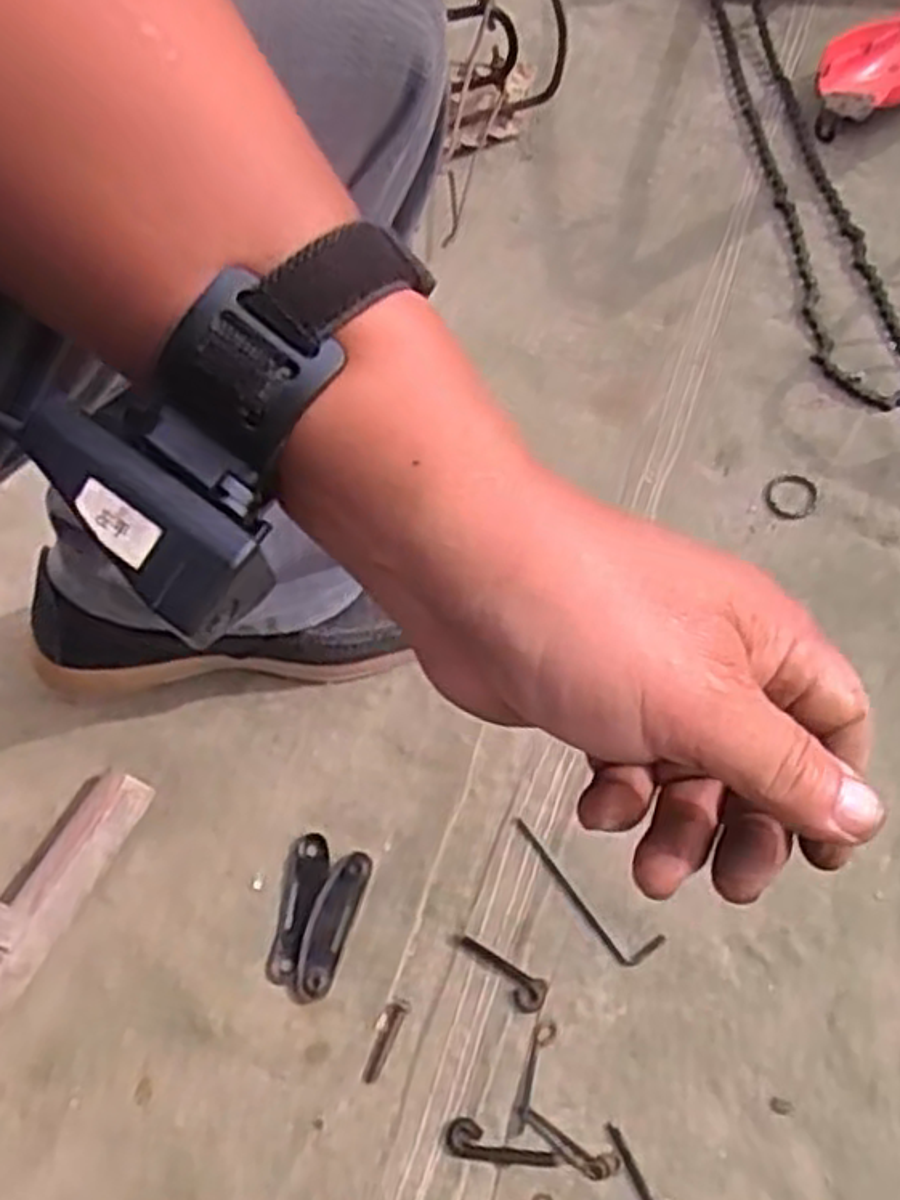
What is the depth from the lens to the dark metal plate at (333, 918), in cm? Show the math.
Edges: (357, 852), (301, 1003)
Physical span parallel to the image plane ~ 9.9 cm
Span in pixels = sqrt((357 - 301)**2 + (1003 - 852)**2) = 161 px
Focal length ~ 1040 px
Distance = focal length * physical span / span in pixels = 1040 * 9.9 / 161 = 64.0 cm
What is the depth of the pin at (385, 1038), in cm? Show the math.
Edges: (399, 1001), (364, 1084)
Physical span parallel to the image plane ~ 5.3 cm
Span in pixels = sqrt((399 - 364)**2 + (1084 - 1001)**2) = 90 px
Distance = focal length * physical span / span in pixels = 1040 * 5.3 / 90 = 61.2 cm
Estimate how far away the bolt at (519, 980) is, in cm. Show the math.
Edges: (454, 942), (546, 998)
Physical span parallel to the image plane ~ 6.4 cm
Span in pixels = sqrt((546 - 454)**2 + (998 - 942)**2) = 108 px
Distance = focal length * physical span / span in pixels = 1040 * 6.4 / 108 = 61.6 cm
